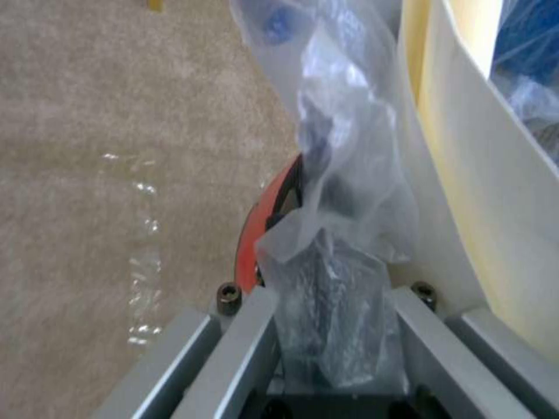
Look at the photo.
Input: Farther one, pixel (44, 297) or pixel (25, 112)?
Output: pixel (25, 112)
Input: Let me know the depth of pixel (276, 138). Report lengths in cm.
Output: about 63.0 centimeters
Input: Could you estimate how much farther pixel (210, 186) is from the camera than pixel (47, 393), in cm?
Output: about 17.8 centimeters
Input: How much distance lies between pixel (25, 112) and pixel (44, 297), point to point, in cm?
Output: about 22.8 centimeters
